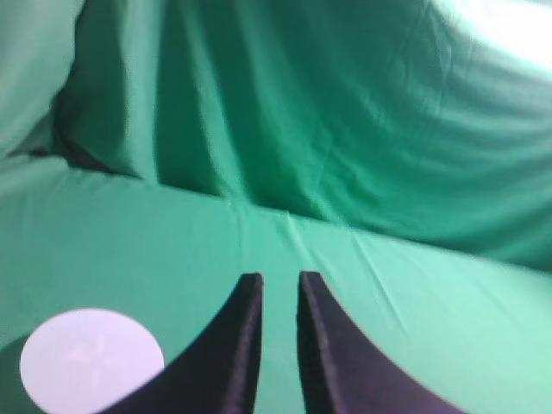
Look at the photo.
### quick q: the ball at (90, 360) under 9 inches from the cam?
No.

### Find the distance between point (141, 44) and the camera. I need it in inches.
20.7

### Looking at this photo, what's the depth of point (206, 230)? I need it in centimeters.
56.9

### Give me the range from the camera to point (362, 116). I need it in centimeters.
64.2

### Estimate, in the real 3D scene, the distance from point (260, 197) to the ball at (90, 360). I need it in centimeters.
39.0

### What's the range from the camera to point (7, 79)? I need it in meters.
0.437

